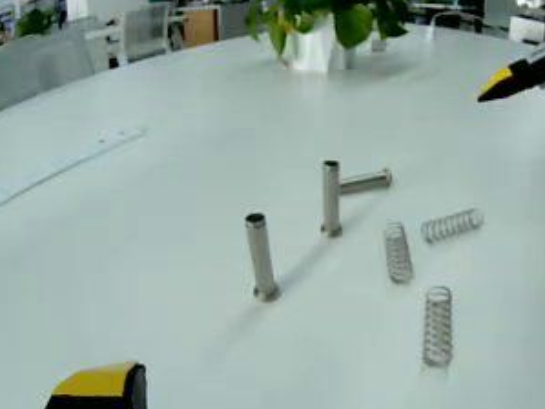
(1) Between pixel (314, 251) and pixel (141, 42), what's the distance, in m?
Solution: About 3.17m
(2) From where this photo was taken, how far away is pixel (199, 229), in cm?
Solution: About 32cm
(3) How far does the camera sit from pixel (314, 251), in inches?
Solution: About 11in
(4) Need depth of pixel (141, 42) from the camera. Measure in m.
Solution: About 2.90m
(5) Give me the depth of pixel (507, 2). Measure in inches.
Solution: About 168in
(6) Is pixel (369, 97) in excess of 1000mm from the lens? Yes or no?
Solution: No
